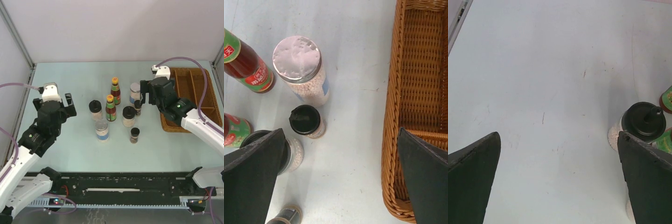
* **the tiny dark jar near (305, 120) depth estimate:** 267 mm
* **depth excess of the silver-lidded jar near (301, 63) over the spot at pixel (411, 168):** 116 mm
* **viewer distance to the spot at pixel (388, 39):** 399 mm
* **range the spot at pixel (411, 168) to the silver-lidded jar near (301, 63):** 170 mm
